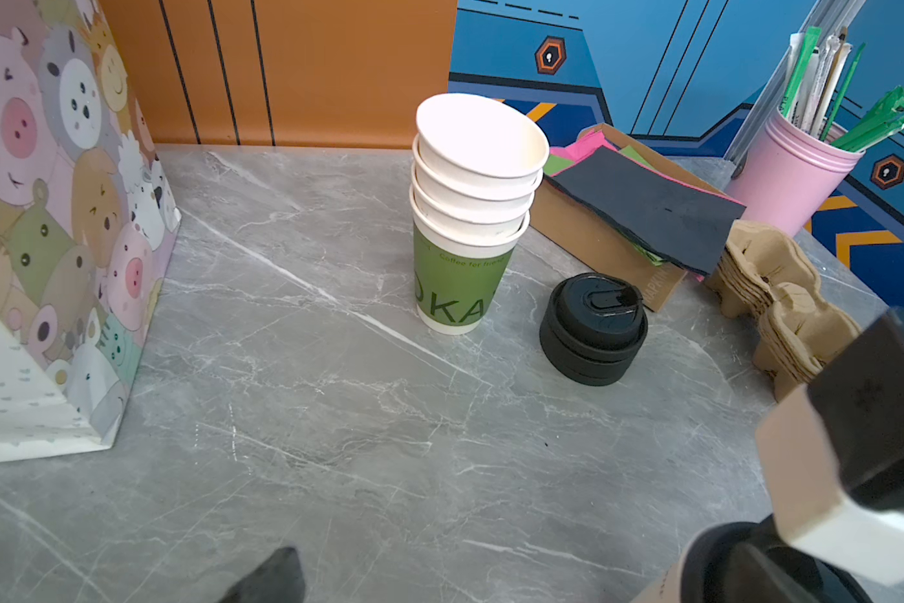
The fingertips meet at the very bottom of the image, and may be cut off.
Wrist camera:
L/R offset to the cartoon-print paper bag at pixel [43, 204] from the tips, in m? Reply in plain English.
The left/right gap between the gripper fingers and the cartoon-print paper bag at pixel [43, 204] measures 0.22 meters to the left.
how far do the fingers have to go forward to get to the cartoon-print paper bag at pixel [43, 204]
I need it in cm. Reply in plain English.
Looking down the gripper's axis, the fingertips are behind the cartoon-print paper bag at pixel [43, 204] by 15 centimeters.
